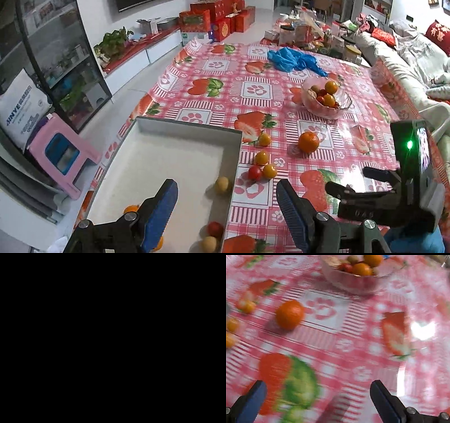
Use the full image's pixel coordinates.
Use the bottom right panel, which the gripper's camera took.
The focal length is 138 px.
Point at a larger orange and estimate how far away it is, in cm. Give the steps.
Location: (290, 317)
Endpoints: (278, 326), (301, 303)
Size in the image = √((301 − 278)² + (326 − 303)²) = 33 px
True size ≈ 3.9 cm
Depth = focal length × true size ÷ size in the image = 138 × 3.9 ÷ 33 = 16.3 cm
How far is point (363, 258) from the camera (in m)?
0.202
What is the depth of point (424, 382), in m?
0.133
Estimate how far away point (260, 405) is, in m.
0.096
